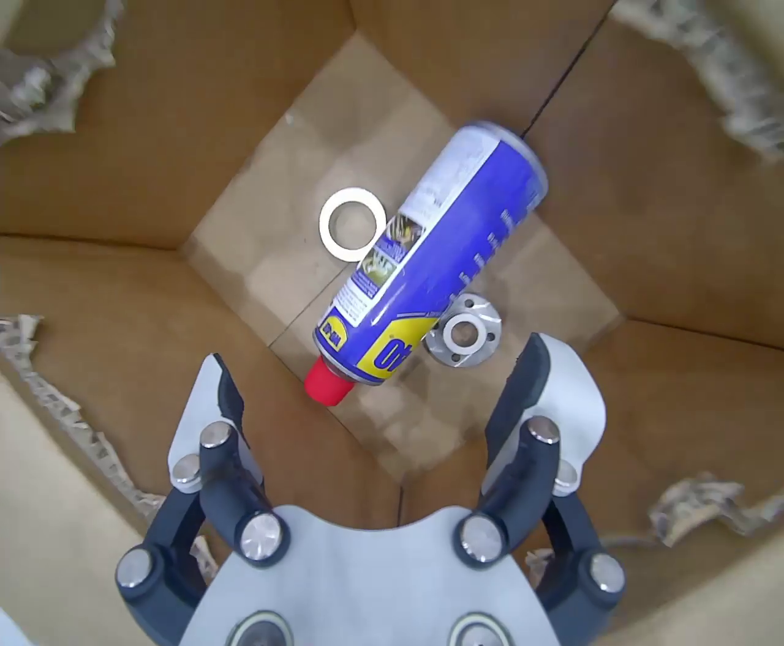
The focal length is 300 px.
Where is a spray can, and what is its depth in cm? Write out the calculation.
Location: (428, 262)
Opposite edges: (341, 368), (519, 139)
Apparent size = √((519 - 341)² + (368 - 139)²) = 290 px
True size ≈ 15.4 cm
Distance = focal length × true size / apparent size = 300 × 15.4 / 290 = 15.9 cm
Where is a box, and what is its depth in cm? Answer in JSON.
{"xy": [152, 122], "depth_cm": 15.1}
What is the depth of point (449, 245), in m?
0.16
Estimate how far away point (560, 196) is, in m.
0.17
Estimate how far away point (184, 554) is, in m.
0.07
